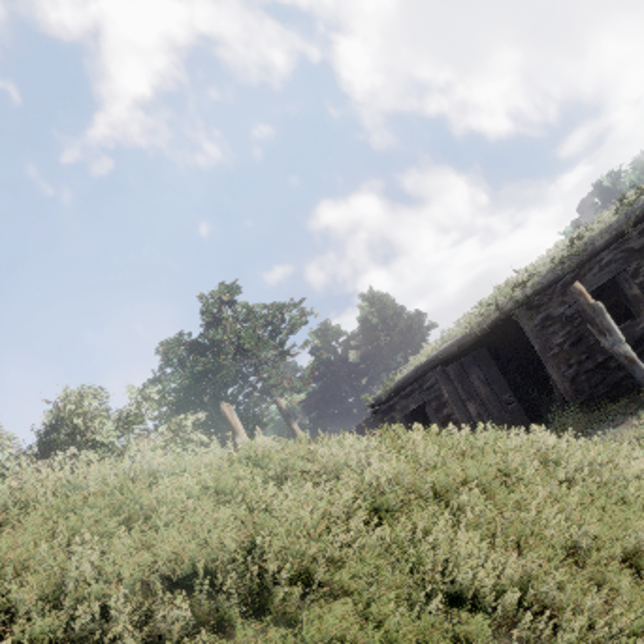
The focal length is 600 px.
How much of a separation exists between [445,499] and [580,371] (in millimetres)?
9810

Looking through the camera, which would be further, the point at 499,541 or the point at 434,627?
the point at 499,541

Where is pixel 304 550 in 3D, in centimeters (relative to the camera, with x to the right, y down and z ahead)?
(-9, 110, 279)

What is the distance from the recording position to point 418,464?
12.4ft

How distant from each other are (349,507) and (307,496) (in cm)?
27

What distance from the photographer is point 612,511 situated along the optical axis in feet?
12.4

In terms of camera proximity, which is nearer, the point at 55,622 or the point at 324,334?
the point at 55,622

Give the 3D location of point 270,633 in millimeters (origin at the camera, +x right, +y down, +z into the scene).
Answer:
(-204, 1220, 2264)

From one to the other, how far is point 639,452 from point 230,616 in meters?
4.14

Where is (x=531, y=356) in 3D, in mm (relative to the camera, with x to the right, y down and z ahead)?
(7003, 1281, 20422)

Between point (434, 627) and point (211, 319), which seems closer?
point (434, 627)

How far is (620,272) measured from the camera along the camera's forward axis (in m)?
11.3

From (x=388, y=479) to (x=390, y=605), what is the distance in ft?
3.43

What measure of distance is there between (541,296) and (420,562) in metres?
10.6

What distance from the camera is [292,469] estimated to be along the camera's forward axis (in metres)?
3.17

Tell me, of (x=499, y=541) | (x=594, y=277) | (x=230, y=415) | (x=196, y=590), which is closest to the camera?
(x=196, y=590)

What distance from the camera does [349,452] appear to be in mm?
3758

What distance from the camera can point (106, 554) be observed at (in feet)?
8.13

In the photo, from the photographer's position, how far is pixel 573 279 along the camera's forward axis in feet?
39.7

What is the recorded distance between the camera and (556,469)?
425 centimetres

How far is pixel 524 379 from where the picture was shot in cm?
2092

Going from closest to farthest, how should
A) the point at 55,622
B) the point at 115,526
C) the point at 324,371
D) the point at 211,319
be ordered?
the point at 55,622 → the point at 115,526 → the point at 211,319 → the point at 324,371

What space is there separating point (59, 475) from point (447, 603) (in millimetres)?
2272
